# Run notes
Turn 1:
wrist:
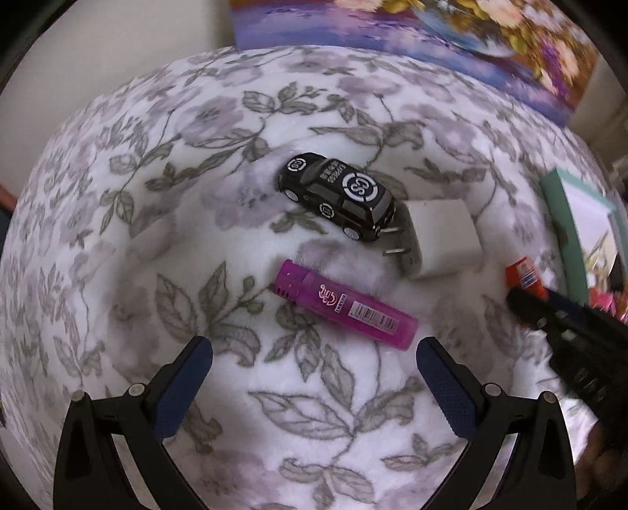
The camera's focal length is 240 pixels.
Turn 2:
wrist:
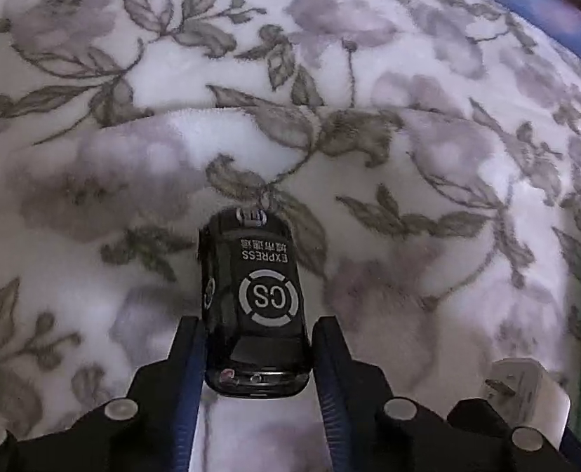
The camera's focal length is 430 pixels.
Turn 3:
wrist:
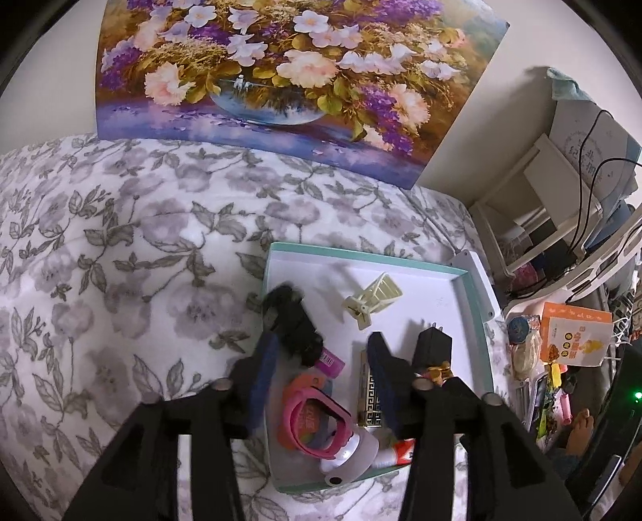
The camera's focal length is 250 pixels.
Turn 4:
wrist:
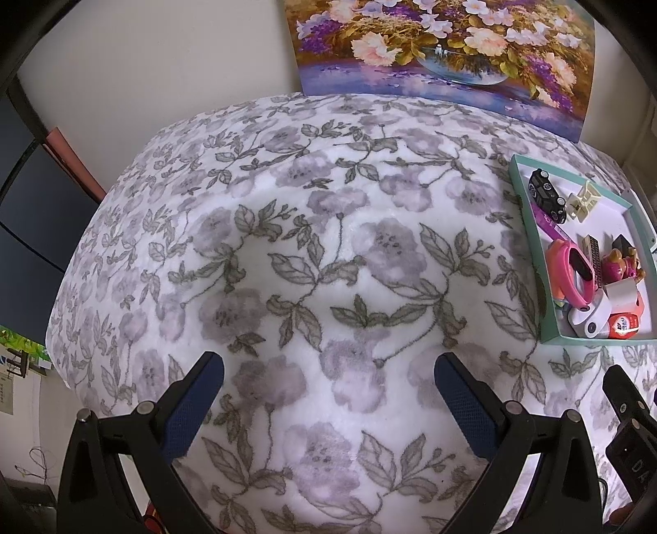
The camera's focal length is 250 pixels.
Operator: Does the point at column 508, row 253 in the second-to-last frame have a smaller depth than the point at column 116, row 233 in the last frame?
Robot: No
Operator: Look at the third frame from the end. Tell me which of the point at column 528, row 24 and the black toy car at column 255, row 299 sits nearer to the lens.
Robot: black toy car at column 255, row 299
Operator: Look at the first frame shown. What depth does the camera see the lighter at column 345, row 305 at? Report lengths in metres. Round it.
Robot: 0.12
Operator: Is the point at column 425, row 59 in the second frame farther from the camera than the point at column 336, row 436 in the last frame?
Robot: Yes
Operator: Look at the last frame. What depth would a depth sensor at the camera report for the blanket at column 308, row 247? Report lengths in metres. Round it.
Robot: 0.25
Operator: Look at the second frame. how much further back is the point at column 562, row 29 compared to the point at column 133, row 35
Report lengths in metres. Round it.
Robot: 0.10
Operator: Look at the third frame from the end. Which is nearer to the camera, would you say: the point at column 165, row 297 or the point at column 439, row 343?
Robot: point at column 165, row 297
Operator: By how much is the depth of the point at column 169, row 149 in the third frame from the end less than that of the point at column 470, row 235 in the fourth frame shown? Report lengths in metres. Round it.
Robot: 0.05
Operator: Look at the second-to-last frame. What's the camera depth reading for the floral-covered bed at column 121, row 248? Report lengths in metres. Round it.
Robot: 0.20
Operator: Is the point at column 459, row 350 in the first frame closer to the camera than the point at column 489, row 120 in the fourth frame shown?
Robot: Yes
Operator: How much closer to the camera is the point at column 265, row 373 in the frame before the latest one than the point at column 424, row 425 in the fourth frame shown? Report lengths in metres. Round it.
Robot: 0.07
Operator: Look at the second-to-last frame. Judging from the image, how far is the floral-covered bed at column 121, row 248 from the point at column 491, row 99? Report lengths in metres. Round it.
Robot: 0.64
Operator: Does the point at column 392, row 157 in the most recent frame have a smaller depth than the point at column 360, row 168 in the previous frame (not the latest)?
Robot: Yes
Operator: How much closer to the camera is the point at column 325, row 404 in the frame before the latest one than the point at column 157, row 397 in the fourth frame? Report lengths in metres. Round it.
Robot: 0.03
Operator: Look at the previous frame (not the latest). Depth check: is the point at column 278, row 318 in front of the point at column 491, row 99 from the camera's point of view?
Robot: Yes
